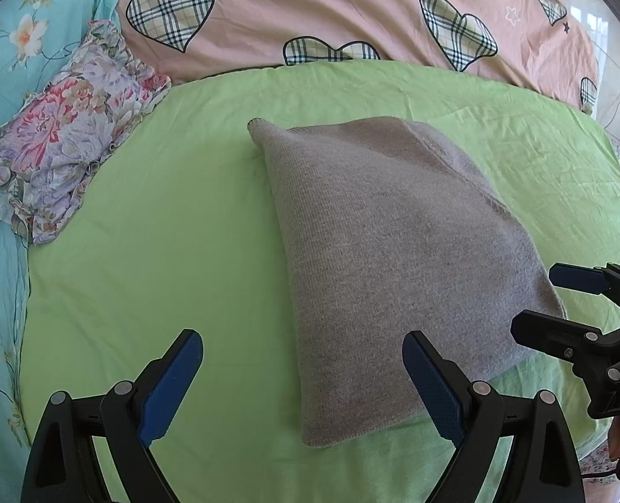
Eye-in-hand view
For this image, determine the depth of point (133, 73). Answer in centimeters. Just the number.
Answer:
37.9
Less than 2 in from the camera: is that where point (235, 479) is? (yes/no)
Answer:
no
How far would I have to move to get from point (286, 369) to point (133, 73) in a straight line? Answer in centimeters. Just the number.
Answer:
62.9
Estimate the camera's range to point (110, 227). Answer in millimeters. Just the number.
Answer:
264
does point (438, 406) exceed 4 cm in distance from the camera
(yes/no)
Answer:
yes
